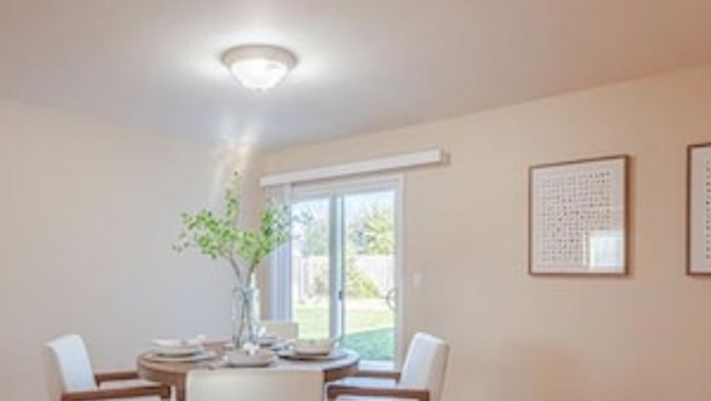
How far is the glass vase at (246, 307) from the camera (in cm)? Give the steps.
Opposite edges: (251, 274), (246, 347)
Physical span ≈ 38.4 cm
Span in the image = √((251 − 246)² + (347 − 274)²) = 73 px
Focal length ≈ 600 px
Depth = focal length × physical span / span in the image = 600 × 38.4 / 73 = 315.6 cm
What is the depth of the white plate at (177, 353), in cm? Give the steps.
Opposite edges: (149, 352), (206, 354)
Physical span ≈ 28.8 cm
Span in the image = √((206 − 149)² + (354 − 352)²) = 57 px
Depth = focal length × physical span / span in the image = 600 × 28.8 / 57 = 303.2 cm
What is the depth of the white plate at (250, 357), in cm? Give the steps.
Opposite edges: (223, 359), (277, 357)
Physical span ≈ 25.1 cm
Span in the image = √((277 − 223)² + (359 − 357)²) = 54 px
Depth = focal length × physical span / span in the image = 600 × 25.1 / 54 = 278.9 cm
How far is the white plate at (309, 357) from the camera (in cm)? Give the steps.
Opposite edges: (279, 356), (346, 355)
Physical span ≈ 32.3 cm
Span in the image = √((346 − 279)² + (356 − 355)²) = 67 px
Depth = focal length × physical span / span in the image = 600 × 32.3 / 67 = 289.3 cm
